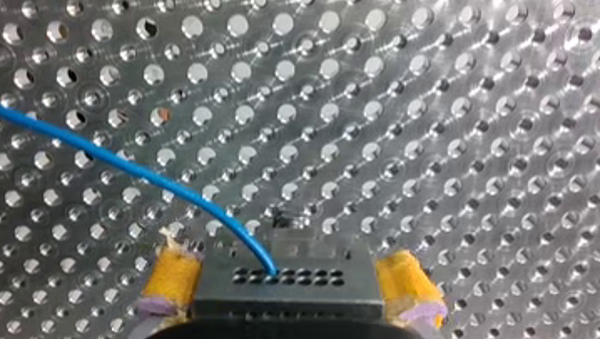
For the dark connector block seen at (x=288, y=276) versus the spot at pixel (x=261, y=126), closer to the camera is the dark connector block seen at (x=288, y=276).
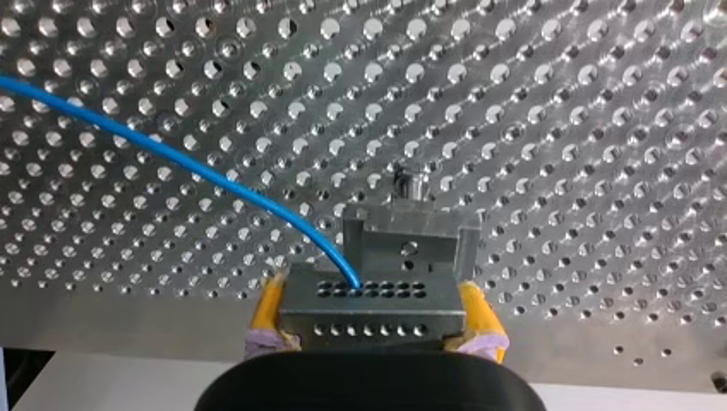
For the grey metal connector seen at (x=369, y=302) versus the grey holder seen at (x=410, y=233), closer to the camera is the grey metal connector.
